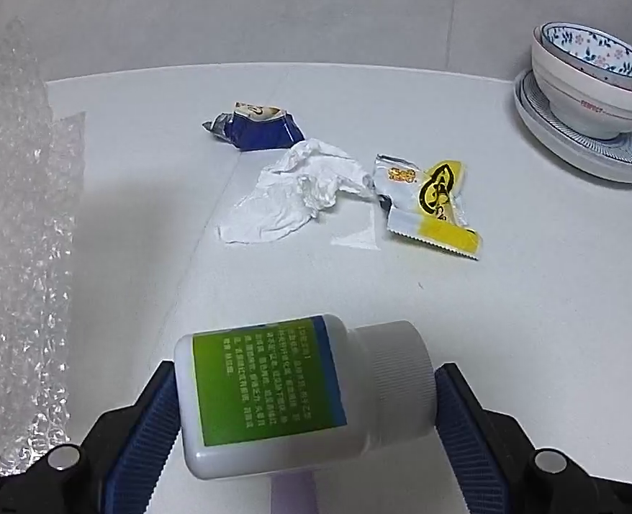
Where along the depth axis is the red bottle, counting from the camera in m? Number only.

Red bottle not visible.

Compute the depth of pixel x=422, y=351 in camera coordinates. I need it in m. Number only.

0.110

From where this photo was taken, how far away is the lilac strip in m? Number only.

0.214

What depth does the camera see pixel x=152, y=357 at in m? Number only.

0.283

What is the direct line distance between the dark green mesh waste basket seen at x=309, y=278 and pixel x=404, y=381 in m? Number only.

No dark green mesh waste basket in this image.

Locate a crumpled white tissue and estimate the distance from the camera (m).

x=295, y=195, 0.358 metres

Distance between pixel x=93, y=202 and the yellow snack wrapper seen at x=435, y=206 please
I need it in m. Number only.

0.311

